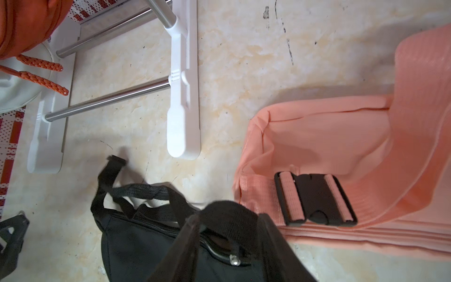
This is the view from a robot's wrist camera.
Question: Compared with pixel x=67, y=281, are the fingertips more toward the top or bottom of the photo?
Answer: top

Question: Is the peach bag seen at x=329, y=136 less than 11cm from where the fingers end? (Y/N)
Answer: N

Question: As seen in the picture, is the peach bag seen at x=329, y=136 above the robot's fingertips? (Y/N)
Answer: Y

